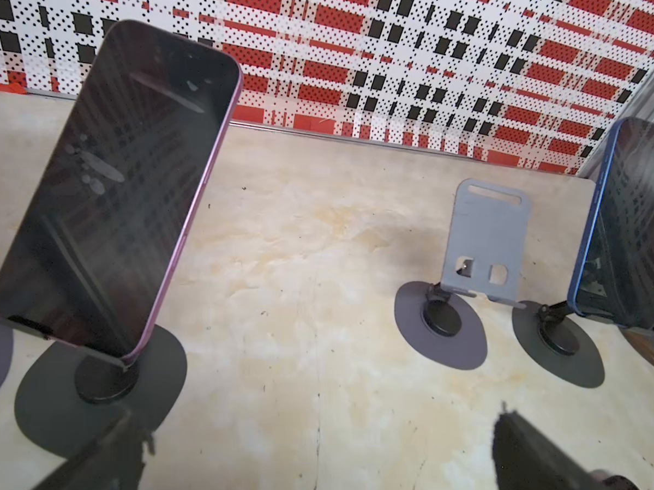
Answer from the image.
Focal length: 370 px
**Compared with panning left, does panning the camera right carry less or more chance of the purple-edged phone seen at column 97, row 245 blocking the middle of the view?
[a] less
[b] more**
[a]

**Does dragging the purple-edged phone leftward take it away from the middle of the image?
[a] no
[b] yes**
[b]

